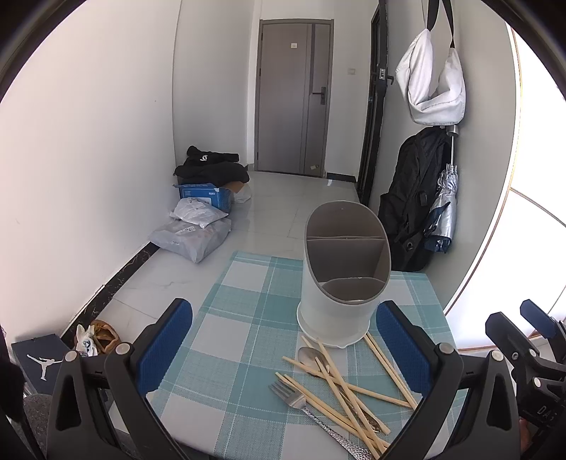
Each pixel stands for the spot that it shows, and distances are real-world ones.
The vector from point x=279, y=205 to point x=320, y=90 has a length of 142.4 cm.
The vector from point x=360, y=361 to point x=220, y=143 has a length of 193.7 cm.
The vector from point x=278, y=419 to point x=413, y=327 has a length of 21.0 cm.
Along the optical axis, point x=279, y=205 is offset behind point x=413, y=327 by 164.6 cm.
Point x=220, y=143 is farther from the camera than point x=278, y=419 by 156.1 cm.
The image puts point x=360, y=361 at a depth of 26.0 cm.
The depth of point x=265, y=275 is 40.9 cm.
